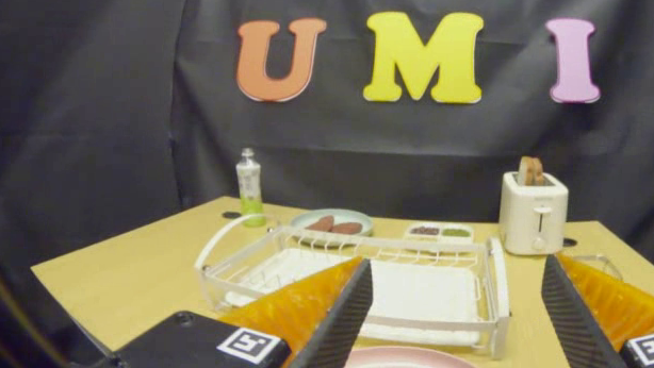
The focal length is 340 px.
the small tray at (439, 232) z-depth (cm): 76.7
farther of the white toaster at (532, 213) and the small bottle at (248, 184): small bottle
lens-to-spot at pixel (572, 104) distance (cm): 77.6
